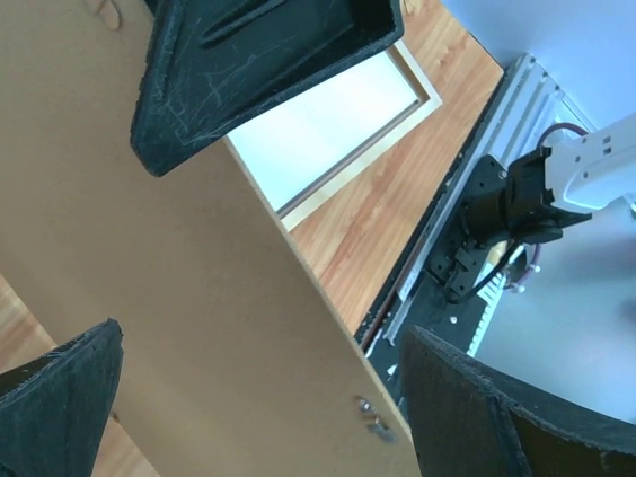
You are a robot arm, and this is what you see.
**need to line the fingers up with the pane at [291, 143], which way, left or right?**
Right.

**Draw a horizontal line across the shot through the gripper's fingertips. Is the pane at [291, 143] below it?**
No.

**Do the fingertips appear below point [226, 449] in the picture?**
No.

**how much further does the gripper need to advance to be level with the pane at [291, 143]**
36 cm.

